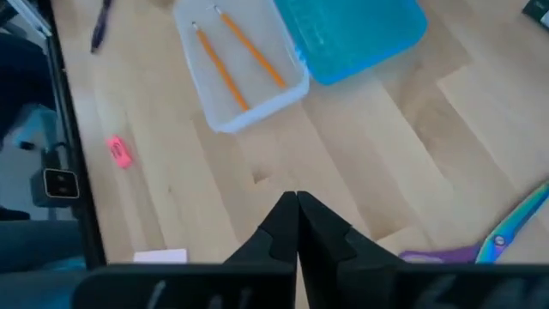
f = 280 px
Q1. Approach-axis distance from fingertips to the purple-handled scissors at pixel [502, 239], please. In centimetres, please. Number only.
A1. 10.8

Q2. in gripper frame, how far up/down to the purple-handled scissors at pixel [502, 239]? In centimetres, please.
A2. 10.2 down

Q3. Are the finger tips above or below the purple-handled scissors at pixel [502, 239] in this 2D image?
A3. above

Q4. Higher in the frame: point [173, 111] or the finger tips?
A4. point [173, 111]

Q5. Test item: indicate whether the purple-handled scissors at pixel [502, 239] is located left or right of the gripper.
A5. right

